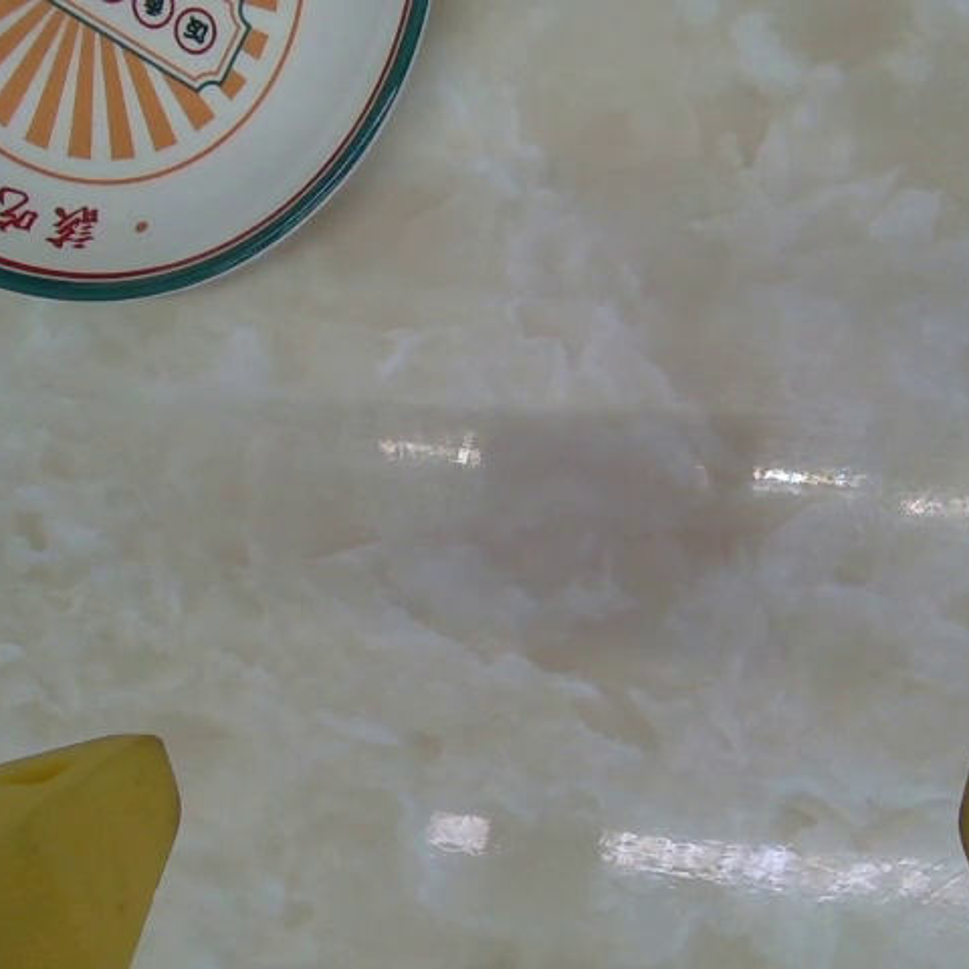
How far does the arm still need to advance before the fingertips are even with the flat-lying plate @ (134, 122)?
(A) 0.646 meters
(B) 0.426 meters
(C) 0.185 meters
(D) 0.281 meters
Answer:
C
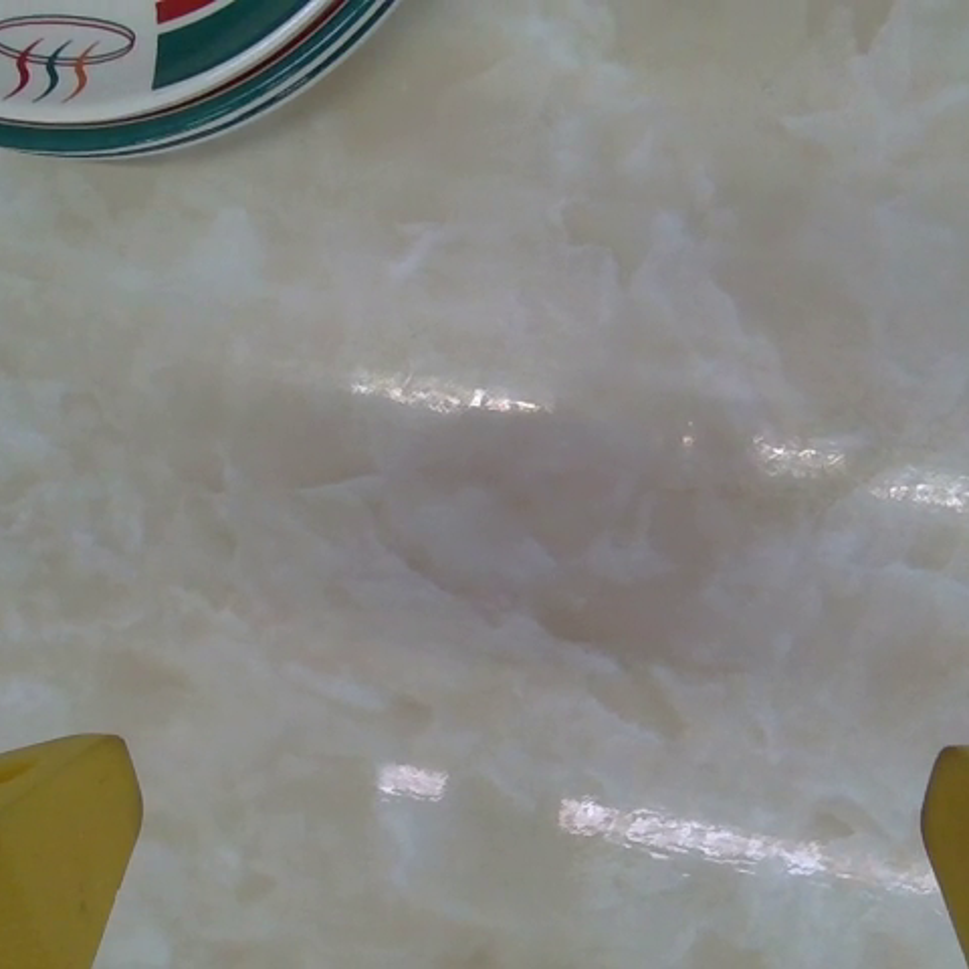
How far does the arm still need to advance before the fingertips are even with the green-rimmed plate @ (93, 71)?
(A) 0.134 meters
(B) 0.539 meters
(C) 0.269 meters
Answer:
A
